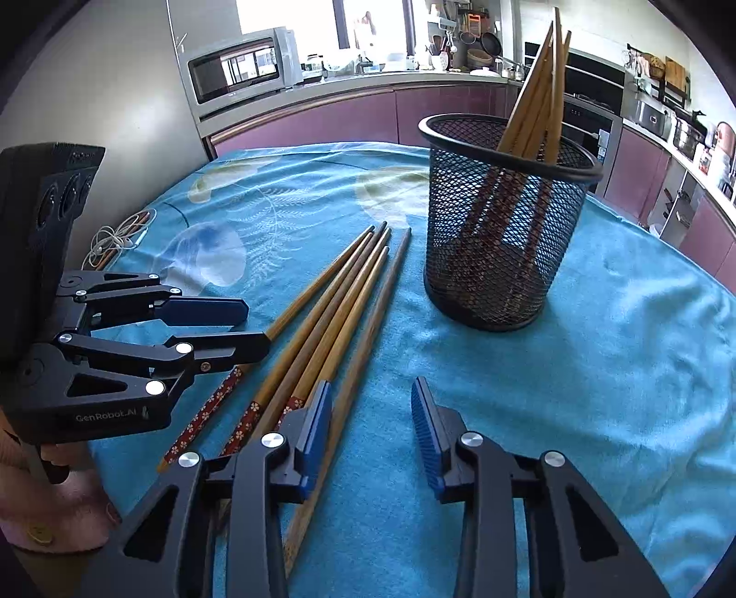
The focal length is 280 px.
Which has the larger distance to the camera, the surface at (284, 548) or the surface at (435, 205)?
surface at (435, 205)
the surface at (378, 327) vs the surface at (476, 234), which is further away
surface at (378, 327)
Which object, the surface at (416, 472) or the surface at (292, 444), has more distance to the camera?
surface at (416, 472)
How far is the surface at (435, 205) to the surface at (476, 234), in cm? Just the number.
2.7
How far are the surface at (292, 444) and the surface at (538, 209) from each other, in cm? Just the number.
12.3
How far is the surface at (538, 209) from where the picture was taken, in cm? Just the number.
9.0
